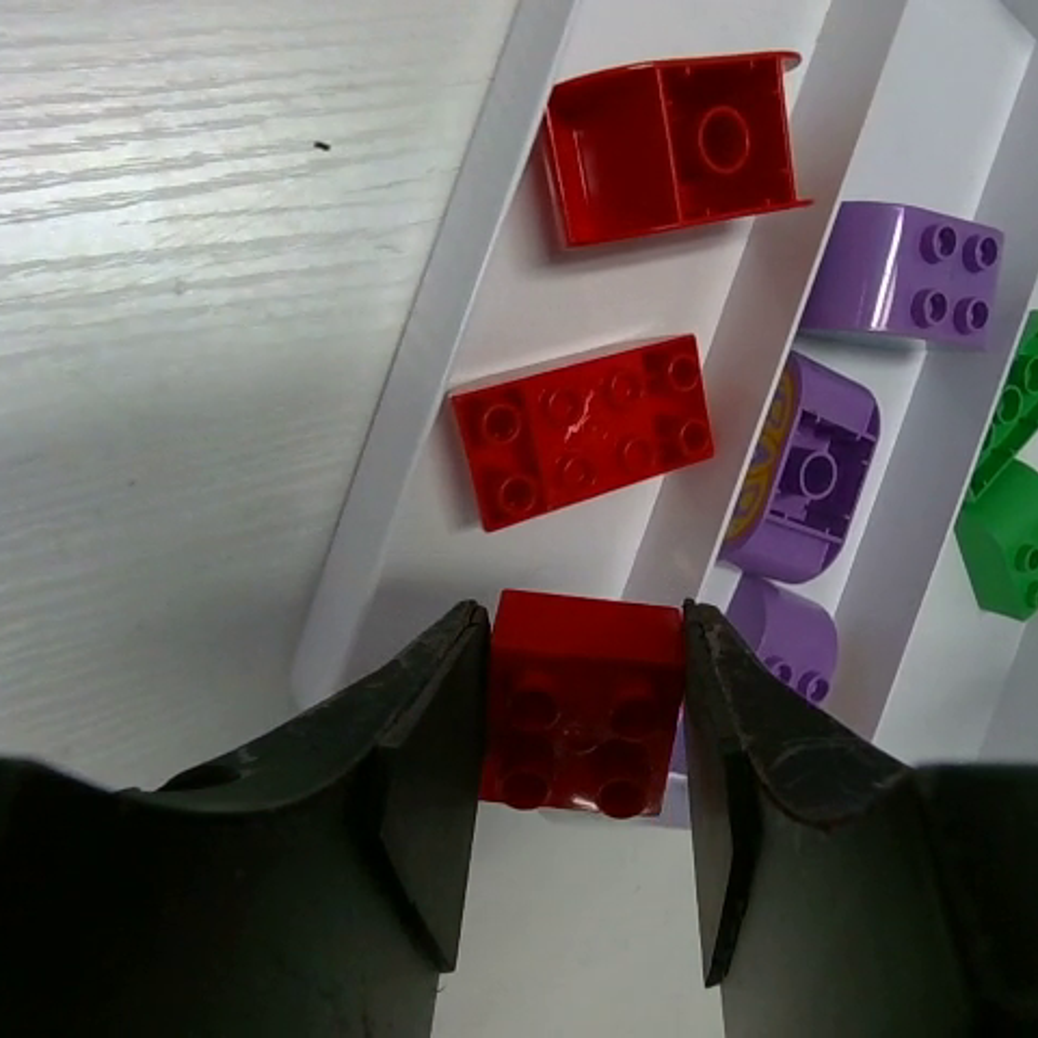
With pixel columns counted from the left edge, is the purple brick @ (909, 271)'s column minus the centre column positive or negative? Positive.
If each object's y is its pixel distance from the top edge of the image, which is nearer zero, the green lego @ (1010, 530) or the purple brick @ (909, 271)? The purple brick.
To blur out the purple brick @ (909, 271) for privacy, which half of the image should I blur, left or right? Right.
